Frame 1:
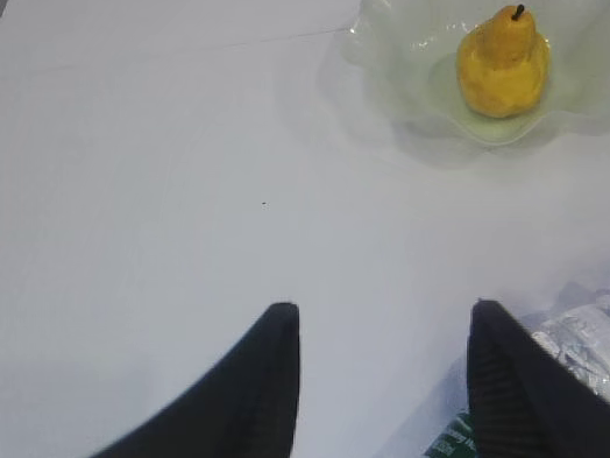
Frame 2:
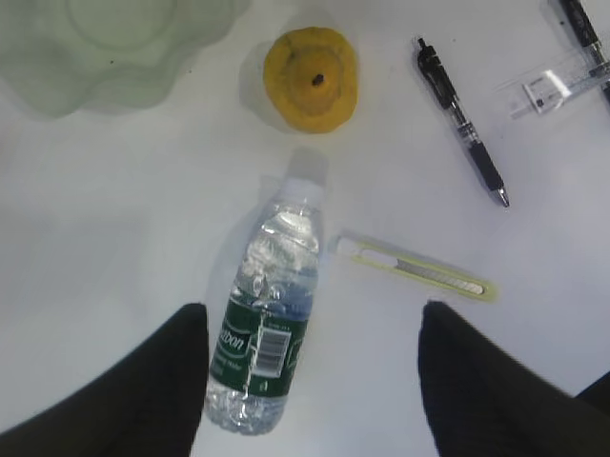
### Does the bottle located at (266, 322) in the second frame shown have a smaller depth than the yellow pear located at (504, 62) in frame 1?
Yep.

